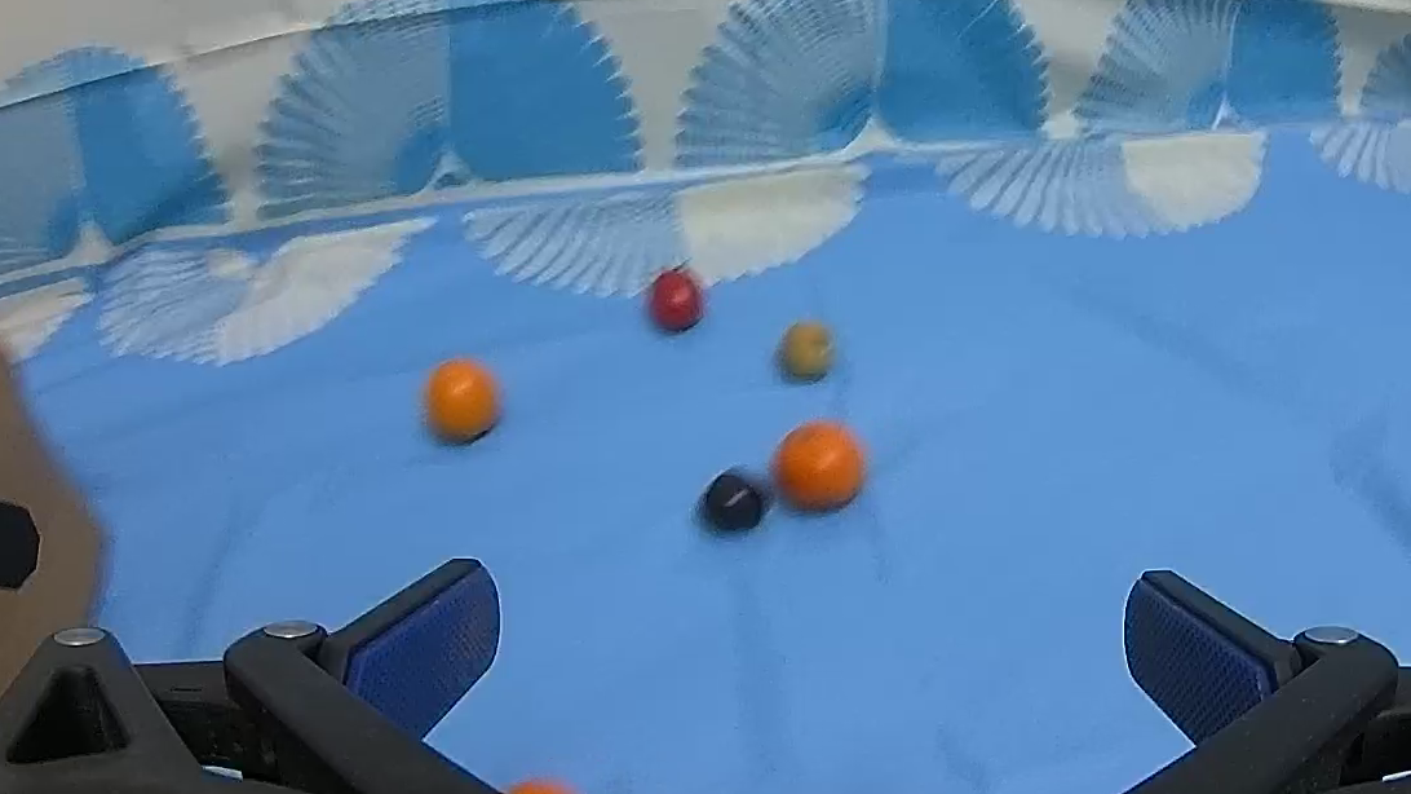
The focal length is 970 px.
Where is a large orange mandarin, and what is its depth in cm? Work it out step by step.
Location: (818, 468)
Endpoints: (774, 466), (865, 466)
Apparent size = 865 - 774 = 91 px
Actual size ≈ 3.7 cm
Distance from the camera = focal length · actual size / apparent size = 970 · 3.7 / 91 = 39.4 cm
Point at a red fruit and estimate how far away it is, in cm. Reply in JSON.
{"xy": [675, 292], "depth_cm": 50.4}
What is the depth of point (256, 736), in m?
0.08
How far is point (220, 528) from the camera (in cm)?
39.3
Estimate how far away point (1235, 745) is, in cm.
7.0
